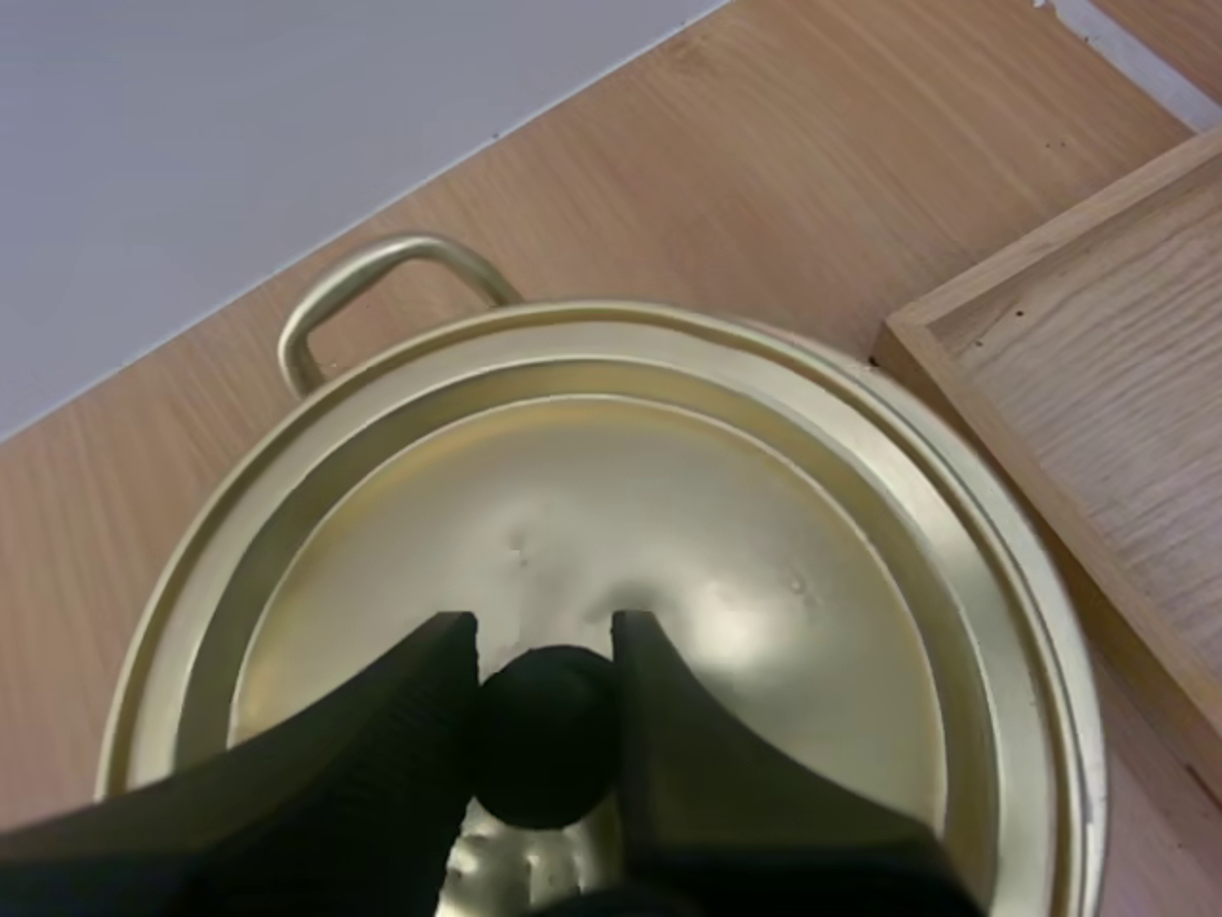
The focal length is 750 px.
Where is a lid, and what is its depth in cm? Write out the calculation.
Location: (541, 469)
Edge pixels: (194, 523), (1082, 645)
Apparent size = √((1082 − 194)² + (645 − 523)²) = 896 px
Actual size ≈ 16.5 cm
Depth = focal length × actual size ÷ apparent size = 750 × 16.5 ÷ 896 = 13.8 cm
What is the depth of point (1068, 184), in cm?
23.3
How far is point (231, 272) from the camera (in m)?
0.269
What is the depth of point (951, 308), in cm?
20.2
